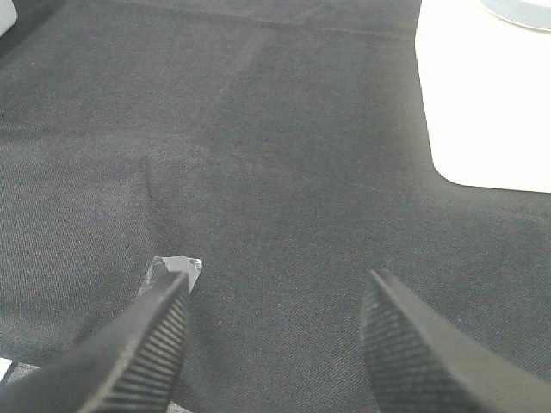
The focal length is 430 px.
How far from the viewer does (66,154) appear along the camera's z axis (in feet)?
1.277

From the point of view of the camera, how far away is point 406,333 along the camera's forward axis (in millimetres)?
101

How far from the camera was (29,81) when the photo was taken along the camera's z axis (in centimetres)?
45.7

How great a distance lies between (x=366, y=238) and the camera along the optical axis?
33.5cm

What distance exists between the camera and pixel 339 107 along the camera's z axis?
434 mm

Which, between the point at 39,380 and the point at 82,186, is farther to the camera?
the point at 82,186

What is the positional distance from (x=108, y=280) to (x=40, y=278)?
0.049 m

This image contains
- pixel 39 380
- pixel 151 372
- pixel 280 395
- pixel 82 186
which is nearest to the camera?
pixel 39 380

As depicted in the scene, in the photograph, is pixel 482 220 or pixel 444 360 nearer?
pixel 444 360

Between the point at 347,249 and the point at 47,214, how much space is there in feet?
0.786

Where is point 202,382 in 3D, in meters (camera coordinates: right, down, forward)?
(-0.046, 0.120, 0.272)

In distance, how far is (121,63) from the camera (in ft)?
1.570

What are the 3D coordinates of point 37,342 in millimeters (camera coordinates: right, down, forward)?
(-156, 99, 285)

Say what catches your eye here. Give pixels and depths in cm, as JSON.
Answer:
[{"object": "black table cloth", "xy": [258, 156], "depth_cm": 39.0}]

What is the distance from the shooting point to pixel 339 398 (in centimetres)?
26.5

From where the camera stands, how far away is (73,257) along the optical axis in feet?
1.062

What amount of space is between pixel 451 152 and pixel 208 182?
22.1cm

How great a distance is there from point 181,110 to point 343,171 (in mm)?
173
